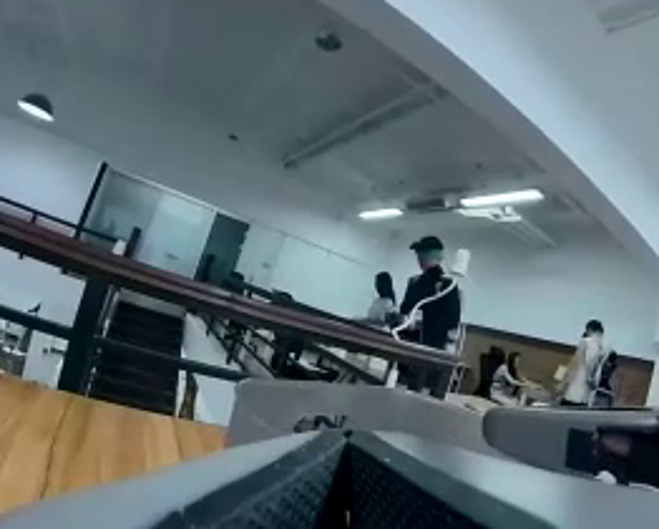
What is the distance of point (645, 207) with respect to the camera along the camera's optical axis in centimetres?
232.3

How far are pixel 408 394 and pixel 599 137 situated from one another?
2466mm

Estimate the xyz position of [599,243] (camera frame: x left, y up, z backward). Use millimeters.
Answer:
(-3511, 253, -4299)

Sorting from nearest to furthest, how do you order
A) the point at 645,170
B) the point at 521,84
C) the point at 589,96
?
the point at 521,84 < the point at 589,96 < the point at 645,170

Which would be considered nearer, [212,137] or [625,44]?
[625,44]

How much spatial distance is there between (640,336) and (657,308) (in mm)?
374

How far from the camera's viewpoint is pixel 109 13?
3563mm

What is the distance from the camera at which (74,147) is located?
519.9 cm

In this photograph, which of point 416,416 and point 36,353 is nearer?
point 416,416

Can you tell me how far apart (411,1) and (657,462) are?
1.610m

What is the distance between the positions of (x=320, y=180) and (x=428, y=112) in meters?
2.633

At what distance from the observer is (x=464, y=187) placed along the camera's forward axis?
17.557 feet

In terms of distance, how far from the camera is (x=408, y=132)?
4.502m

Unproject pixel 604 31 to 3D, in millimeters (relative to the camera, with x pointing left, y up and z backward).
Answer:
(-1952, 1644, -2056)

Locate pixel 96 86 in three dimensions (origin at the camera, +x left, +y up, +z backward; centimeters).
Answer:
(355.1, 265.8, -494.2)

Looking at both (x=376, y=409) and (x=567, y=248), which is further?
(x=567, y=248)

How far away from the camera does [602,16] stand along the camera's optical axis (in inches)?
78.70

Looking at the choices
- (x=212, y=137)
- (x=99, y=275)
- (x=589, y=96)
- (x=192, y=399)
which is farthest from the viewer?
(x=212, y=137)

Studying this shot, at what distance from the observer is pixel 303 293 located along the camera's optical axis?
6.196 meters

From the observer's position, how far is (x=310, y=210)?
6303mm

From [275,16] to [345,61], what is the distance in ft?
2.759

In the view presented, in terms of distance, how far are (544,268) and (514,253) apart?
1.711 feet

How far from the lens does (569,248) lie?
181.70 inches
